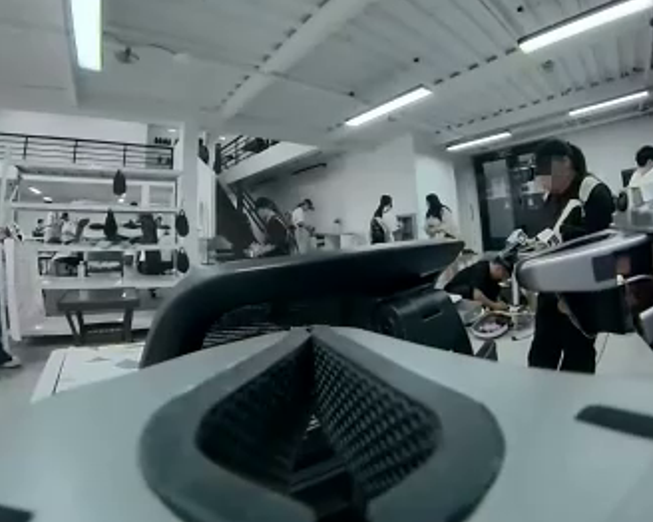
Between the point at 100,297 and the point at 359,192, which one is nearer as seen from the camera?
the point at 100,297

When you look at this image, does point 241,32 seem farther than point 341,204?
No

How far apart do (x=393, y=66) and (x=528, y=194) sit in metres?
3.876

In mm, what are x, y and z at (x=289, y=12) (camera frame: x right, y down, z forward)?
(-264, -1893, 1782)

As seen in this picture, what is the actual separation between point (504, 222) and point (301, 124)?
13.711 feet

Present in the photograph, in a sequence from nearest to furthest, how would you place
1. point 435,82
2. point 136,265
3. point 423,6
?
point 423,6 < point 435,82 < point 136,265

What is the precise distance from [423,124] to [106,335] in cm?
502.0

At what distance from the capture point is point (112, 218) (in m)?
2.573

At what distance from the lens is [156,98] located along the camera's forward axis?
3.014 metres

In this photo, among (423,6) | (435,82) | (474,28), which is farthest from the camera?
(435,82)

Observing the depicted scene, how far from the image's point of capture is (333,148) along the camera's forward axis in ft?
15.077

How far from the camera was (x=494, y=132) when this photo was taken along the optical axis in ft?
14.699

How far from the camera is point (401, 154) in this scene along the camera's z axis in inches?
182.42

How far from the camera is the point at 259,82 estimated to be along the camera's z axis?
2690 millimetres

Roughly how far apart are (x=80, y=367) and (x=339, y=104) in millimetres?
3943

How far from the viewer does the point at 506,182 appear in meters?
5.130

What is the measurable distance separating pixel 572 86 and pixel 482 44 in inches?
86.04

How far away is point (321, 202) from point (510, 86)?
351.7 cm

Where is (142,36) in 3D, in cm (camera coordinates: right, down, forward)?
(-160.2, -183.5, 180.4)

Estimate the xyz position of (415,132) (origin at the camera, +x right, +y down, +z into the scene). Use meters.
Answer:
(1.510, -2.052, 4.564)

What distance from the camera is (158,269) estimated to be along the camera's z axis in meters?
3.639

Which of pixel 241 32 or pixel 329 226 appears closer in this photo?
pixel 241 32

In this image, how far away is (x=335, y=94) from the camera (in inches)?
128.98
